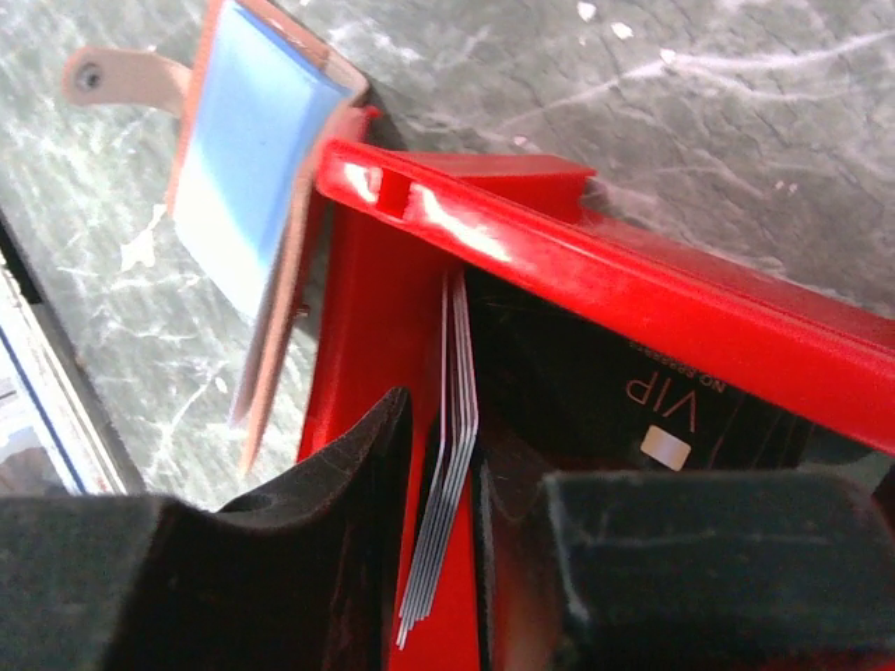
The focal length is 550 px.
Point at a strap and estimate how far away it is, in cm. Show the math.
Position in the image: (101, 76)
Edge pixels: (123, 103), (130, 50)
Apparent span = √((130 − 123)² + (103 − 50)²) = 53 px
True span ≈ 1.9 cm
Depth = focal length × true span / apparent span = 550 × 1.9 / 53 = 19.7 cm
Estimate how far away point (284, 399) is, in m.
0.246
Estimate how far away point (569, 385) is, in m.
0.158
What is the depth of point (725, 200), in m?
0.132
